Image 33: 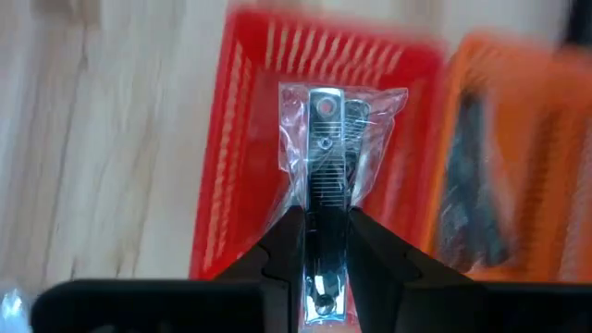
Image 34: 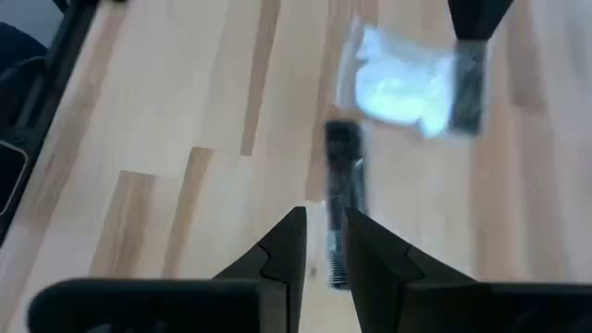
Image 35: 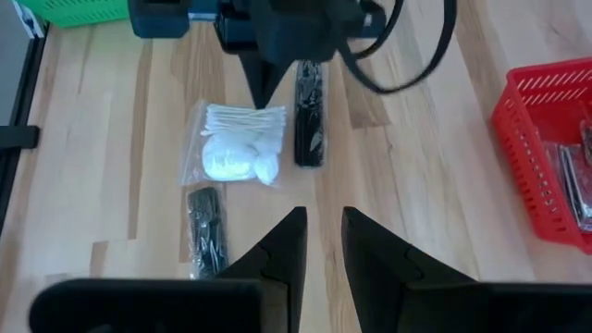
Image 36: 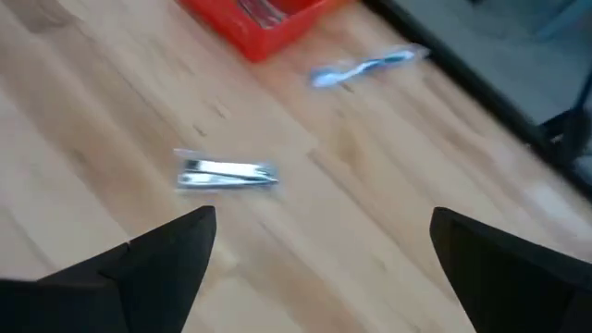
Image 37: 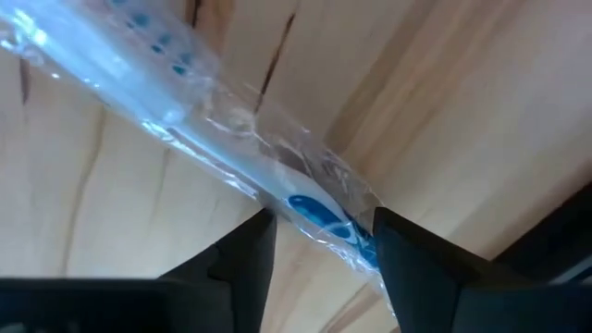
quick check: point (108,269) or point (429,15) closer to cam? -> point (429,15)
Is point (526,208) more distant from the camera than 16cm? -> no
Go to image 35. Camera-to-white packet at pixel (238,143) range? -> 28.7cm
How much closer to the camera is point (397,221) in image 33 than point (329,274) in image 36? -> 5.8cm
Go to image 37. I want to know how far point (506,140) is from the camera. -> 8.2cm
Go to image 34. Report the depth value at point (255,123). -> 22.8cm
